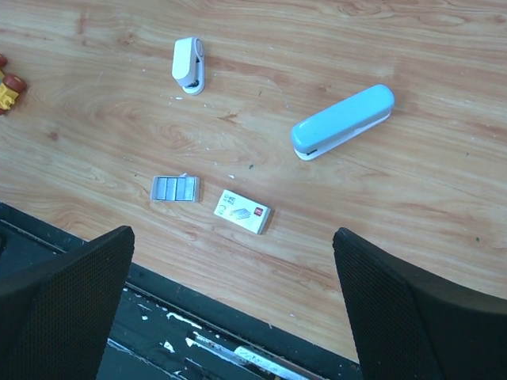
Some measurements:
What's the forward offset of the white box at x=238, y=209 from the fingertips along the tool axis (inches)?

5.5 in

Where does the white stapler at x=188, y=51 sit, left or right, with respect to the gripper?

left

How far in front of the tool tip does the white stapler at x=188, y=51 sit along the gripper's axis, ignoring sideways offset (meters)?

0.295 m

